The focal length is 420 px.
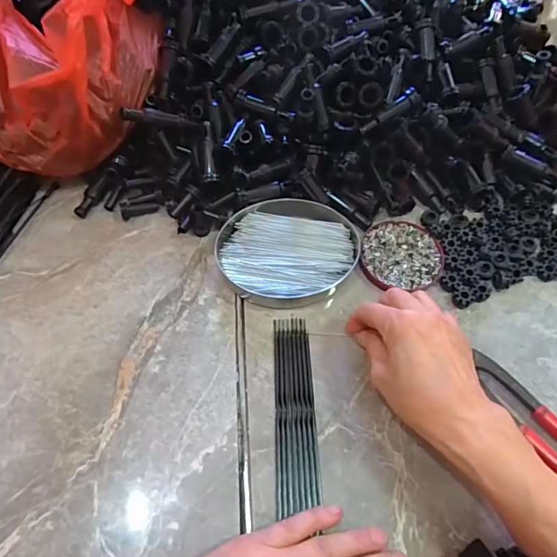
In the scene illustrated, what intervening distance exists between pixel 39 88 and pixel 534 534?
1.663 ft

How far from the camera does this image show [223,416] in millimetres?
351

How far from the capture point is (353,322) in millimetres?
370

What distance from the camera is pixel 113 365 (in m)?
0.368

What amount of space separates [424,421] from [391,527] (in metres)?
0.092

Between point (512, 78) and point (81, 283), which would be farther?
point (512, 78)

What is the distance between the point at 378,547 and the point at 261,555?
0.085 metres

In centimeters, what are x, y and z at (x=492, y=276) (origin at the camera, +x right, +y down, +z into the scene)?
(20.8, -0.2, 41.3)

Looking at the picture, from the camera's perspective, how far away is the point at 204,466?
1.086ft

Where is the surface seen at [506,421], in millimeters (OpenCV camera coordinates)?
(154, 96, 286)

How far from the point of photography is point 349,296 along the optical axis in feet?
1.348

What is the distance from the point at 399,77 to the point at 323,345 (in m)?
0.298

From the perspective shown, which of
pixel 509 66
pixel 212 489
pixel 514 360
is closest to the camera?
pixel 212 489

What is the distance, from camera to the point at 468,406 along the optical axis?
282 millimetres

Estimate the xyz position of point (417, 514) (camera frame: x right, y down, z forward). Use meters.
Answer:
(0.104, 0.177, 0.318)

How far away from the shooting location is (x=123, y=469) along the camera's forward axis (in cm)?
32.7

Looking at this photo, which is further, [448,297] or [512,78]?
[512,78]

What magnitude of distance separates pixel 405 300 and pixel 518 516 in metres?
0.158

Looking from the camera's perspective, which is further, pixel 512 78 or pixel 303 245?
pixel 512 78

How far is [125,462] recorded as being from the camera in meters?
0.330

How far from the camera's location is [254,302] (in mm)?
403

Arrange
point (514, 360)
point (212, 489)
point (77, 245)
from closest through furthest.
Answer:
point (212, 489), point (514, 360), point (77, 245)

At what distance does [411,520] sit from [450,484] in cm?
4.3
